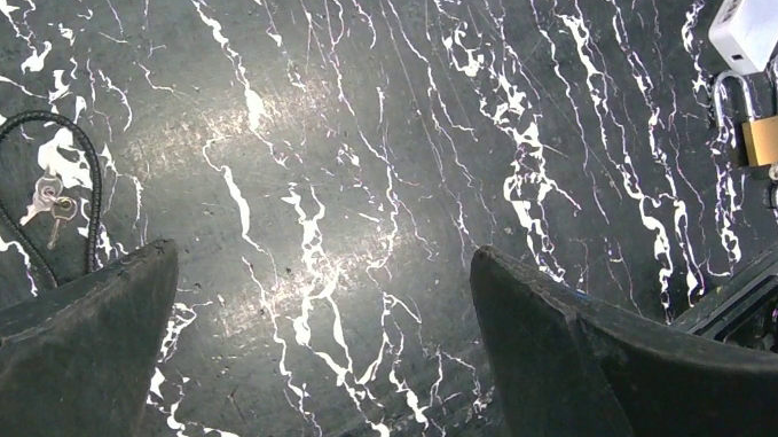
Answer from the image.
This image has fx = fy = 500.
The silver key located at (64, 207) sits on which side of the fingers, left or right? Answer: That's left.
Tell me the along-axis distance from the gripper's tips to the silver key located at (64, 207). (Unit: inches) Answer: That'd be 4.1 inches.
